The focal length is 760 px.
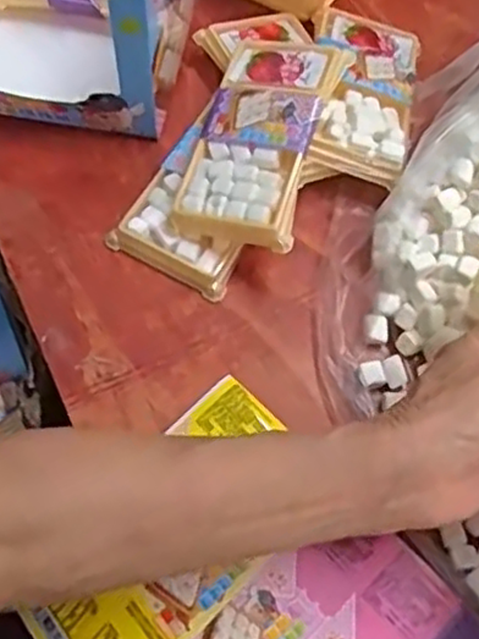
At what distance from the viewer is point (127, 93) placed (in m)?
0.452

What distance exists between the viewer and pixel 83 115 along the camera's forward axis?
473 millimetres

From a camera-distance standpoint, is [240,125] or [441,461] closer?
[441,461]

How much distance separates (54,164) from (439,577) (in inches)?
13.17

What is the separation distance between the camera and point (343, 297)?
1.465 feet

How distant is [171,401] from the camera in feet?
1.431

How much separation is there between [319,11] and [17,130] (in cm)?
22.5

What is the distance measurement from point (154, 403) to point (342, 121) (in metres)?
0.206

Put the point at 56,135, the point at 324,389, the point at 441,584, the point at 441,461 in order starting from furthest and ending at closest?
1. the point at 56,135
2. the point at 324,389
3. the point at 441,584
4. the point at 441,461

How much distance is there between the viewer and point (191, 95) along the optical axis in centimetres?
53.1

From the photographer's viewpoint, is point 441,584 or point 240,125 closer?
point 441,584

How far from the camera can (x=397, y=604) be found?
382mm

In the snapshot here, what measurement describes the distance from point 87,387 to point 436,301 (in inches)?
8.04

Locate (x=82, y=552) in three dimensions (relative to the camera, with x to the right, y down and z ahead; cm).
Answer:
(-6.4, 9.5, 31.8)

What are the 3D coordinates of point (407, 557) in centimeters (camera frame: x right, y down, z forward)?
(8.4, 11.9, 39.0)

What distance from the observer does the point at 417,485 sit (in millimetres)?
309

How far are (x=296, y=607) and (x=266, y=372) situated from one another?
125 millimetres

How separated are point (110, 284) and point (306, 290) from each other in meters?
0.119

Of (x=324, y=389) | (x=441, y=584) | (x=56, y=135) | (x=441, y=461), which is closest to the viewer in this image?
(x=441, y=461)

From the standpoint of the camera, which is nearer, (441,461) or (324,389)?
(441,461)

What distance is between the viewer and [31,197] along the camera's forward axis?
19.02 inches

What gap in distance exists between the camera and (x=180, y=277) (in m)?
0.461

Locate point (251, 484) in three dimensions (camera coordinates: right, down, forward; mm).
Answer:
(5, 66, 314)
